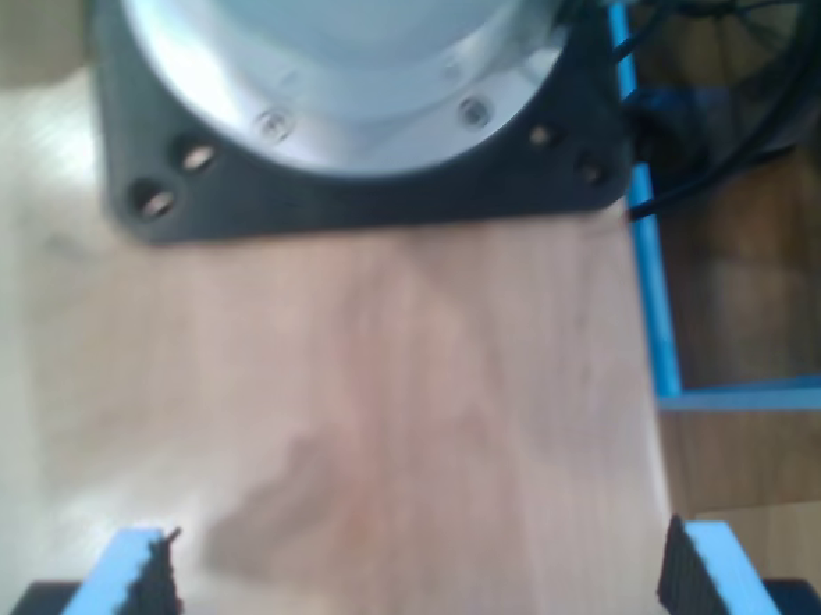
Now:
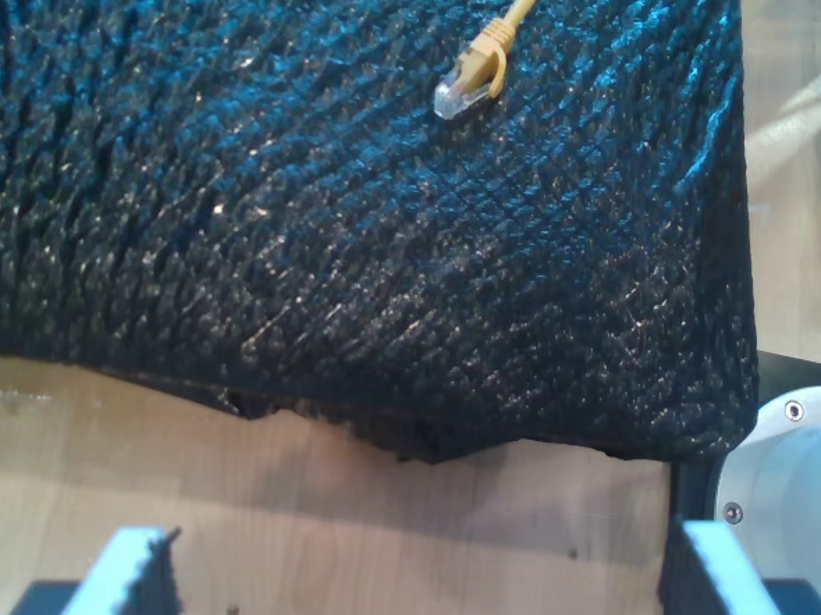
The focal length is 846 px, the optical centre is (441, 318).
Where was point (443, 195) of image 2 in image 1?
out of view
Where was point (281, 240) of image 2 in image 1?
out of view
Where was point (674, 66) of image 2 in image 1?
out of view
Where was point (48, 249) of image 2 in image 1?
out of view
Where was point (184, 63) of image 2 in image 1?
out of view
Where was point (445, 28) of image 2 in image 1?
out of view
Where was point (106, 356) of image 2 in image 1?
out of view
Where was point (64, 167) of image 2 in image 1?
out of view
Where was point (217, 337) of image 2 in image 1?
out of view
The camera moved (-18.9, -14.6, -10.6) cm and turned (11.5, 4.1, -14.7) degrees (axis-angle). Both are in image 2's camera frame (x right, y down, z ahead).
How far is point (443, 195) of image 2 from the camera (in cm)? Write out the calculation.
Same point in image 1: out of view, so can't triangulate
Depth ≈ 26.1 cm
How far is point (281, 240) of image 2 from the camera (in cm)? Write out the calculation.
Same point in image 1: out of view, so can't triangulate
Depth ≈ 24.5 cm
